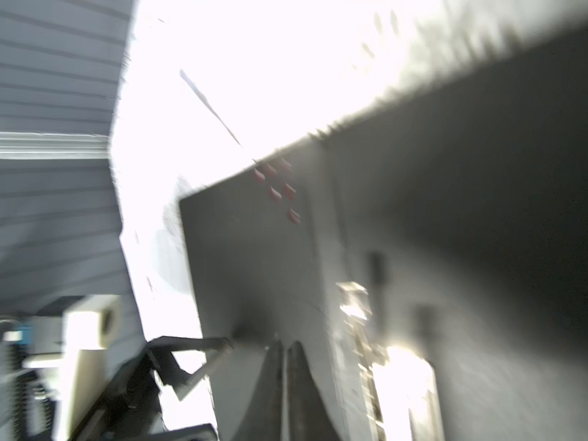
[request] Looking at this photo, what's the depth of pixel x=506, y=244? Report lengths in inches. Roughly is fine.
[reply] The depth is 3 inches.
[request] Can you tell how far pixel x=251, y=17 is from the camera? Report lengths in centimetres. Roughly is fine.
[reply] Around 16 centimetres.
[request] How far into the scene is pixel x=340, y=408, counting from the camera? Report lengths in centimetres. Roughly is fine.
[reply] Approximately 15 centimetres.
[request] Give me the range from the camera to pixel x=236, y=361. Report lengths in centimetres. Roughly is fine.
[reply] That's 25 centimetres.
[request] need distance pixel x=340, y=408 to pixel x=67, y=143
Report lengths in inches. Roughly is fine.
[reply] roughly 33 inches
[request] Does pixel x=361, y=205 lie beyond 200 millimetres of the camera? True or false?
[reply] false
